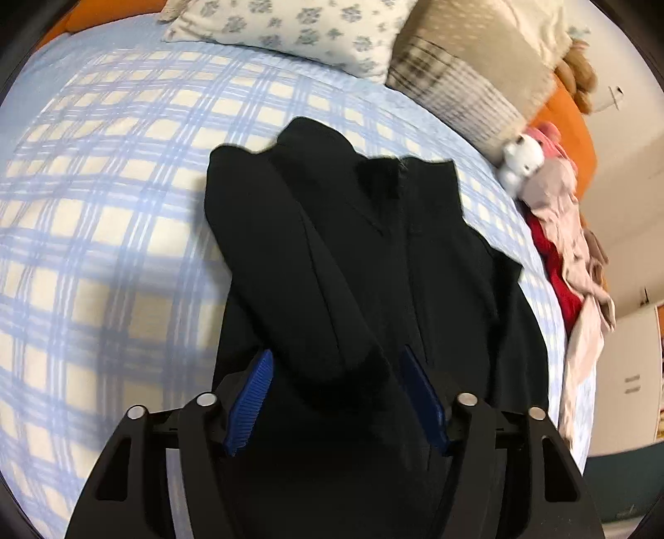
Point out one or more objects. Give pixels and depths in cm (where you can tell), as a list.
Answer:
- white plush toy (520, 159): 41.6 cm
- sleeve cuff (348, 373): 12.6 cm
- black jacket (398, 265): 17.8 cm
- floral pillow (290, 25)
- beige plaid pillow (464, 70)
- blue-and-white plaid bed (108, 216)

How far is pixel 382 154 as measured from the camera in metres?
0.272

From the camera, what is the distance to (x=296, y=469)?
0.342 feet

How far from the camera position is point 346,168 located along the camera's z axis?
190 mm

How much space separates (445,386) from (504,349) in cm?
17.5

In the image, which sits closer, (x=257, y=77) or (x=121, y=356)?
(x=121, y=356)

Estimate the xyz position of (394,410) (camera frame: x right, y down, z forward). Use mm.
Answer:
(34, 72, 130)

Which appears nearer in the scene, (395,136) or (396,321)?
(396,321)

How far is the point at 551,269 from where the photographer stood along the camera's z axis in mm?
440

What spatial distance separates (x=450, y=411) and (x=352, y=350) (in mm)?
66

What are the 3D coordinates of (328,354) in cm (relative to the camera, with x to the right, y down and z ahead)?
(-0.2, 3.6, 12.6)

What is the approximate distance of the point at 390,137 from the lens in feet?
0.976

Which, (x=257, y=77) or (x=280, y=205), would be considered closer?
(x=280, y=205)

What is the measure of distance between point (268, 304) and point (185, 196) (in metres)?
0.110

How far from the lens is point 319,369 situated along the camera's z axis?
0.411ft

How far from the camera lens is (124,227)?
0.130 meters

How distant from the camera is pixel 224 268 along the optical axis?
0.509ft

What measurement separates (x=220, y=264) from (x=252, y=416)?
0.344 feet
